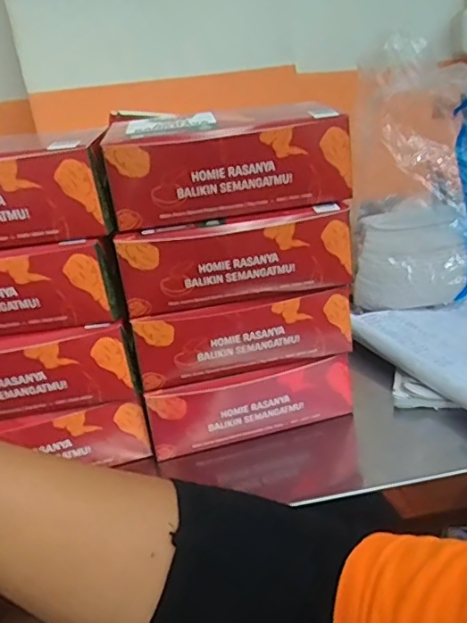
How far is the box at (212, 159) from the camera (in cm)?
42.0
